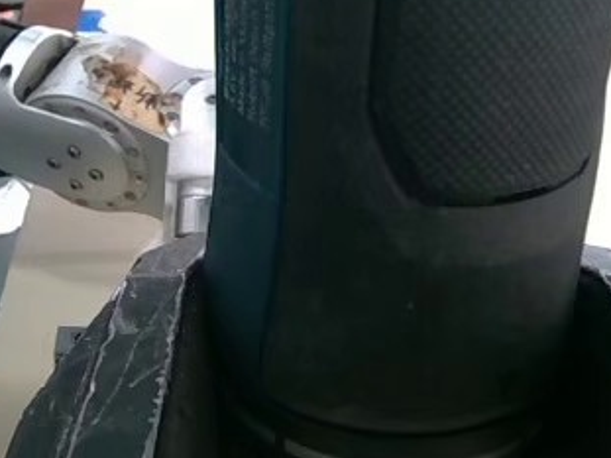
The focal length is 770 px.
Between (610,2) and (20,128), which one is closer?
(610,2)

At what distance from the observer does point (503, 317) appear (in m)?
0.068

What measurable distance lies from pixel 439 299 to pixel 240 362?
0.021 metres

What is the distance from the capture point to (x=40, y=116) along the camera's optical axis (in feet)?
0.886

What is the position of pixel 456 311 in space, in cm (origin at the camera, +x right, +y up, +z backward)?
(1.3, -0.7, -6.6)

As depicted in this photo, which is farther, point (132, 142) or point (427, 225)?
point (132, 142)

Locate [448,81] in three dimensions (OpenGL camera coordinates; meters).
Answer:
(0.011, 0.011, -0.058)

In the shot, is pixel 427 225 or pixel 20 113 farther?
pixel 20 113

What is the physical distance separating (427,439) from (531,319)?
0.048 ft

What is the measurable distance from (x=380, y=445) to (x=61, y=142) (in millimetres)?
228

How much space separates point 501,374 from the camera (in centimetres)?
7.1

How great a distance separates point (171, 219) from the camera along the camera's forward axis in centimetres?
22.7

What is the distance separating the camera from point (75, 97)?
10.63 inches

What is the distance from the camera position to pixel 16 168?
0.931ft

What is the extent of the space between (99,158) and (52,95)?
27mm

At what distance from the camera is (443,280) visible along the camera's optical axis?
0.064 meters

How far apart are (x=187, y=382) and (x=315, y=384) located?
0.011m

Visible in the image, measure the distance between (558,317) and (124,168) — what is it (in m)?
0.222

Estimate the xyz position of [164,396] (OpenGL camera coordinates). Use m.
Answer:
(-0.011, -0.013, -0.063)

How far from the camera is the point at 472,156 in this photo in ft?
0.197

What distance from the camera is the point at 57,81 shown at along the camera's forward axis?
0.895ft
